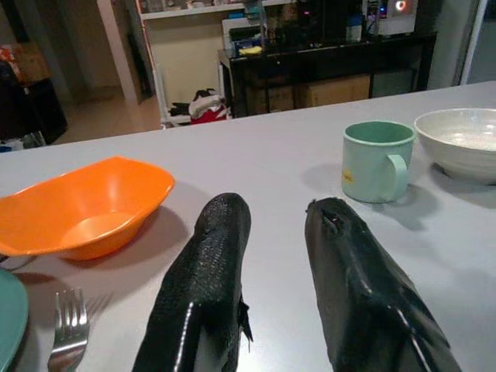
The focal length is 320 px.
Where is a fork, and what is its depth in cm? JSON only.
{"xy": [66, 337], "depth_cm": 24.1}
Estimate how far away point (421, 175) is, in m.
0.41
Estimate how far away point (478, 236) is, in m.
0.30
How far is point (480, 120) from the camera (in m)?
0.43
